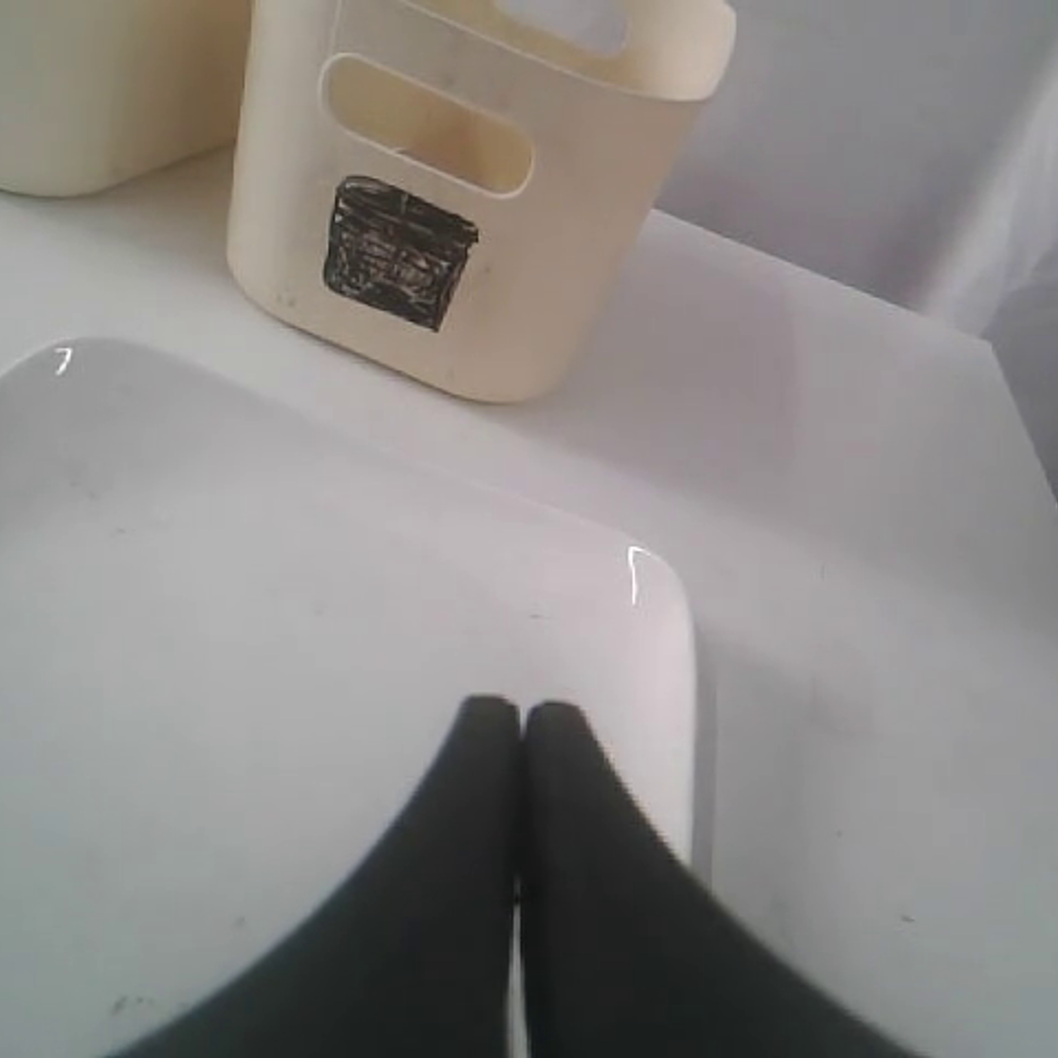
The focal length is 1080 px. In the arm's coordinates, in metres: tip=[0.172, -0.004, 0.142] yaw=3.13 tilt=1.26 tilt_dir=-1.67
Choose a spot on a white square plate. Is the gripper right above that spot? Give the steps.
White square plate: pixel (155, 664)
Going straight down, the gripper lands: below the picture
Gap right in the picture: about -0.064 m
Gap up in the picture: about 0.139 m
Picture right, in the arm's axes = (cos(yaw), sin(yaw)) = (cos(3.13), sin(3.13)) = (-1.000, 0.012)
Picture up, in the arm's axes = (-sin(yaw), cos(yaw)) = (-0.012, -1.000)
Move = gap right * picture right + gap up * picture up = -0.064 * (-1.000, 0.012) + 0.139 * (-0.012, -1.000) = (0.062, -0.140) m
Target = tip + move = (0.172, -0.004) + (0.062, -0.140) = (0.234, -0.144) m
Distance to move = sqrt(0.062^2 + (-0.140)^2) = 0.153 m
Lined up (within 0.02 m)? 0.153 >= 0.02, so no
